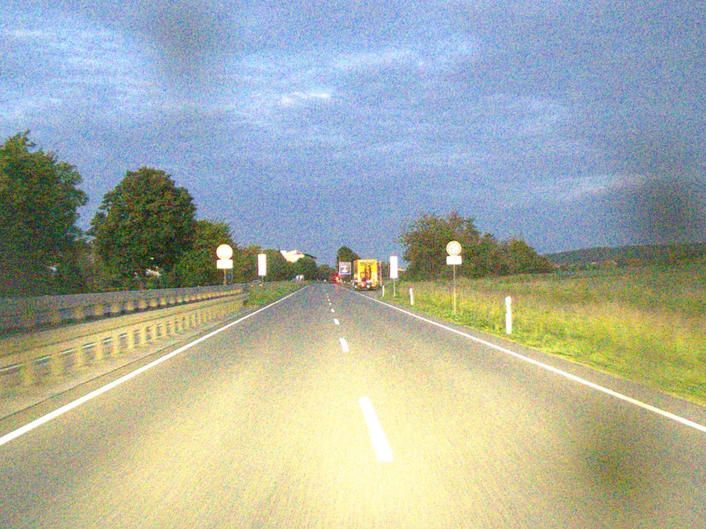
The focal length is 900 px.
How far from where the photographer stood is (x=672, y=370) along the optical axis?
14.6 m

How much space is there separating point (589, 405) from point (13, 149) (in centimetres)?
5076

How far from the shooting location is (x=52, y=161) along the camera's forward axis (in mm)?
57580

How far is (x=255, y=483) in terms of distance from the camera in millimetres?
6711

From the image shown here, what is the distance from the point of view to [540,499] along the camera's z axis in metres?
6.27

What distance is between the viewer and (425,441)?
8560mm

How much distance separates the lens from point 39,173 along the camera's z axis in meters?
54.3

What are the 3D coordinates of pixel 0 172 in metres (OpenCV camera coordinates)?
(-20.02, -5.00, 51.72)

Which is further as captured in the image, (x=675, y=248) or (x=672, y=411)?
(x=675, y=248)

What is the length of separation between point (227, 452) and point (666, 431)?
4.48 m

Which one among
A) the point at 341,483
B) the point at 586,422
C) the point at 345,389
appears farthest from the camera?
the point at 345,389

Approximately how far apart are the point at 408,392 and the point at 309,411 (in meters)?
2.10

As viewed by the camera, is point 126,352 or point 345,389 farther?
point 126,352

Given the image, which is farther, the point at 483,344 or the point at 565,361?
the point at 483,344

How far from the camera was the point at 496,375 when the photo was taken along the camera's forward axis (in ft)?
47.6

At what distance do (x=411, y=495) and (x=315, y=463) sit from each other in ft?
4.38

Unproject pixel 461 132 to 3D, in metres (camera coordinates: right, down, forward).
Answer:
(4.56, -5.31, 37.80)

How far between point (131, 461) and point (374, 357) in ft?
34.1

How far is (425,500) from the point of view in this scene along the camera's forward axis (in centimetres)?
624

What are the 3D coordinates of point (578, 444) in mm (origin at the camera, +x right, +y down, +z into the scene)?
(2126, 1614, 8389)

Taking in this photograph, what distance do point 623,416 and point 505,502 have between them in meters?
4.35

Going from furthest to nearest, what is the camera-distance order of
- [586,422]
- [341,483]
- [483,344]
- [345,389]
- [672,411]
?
[483,344], [345,389], [672,411], [586,422], [341,483]

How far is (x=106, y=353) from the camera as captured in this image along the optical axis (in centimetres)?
1781
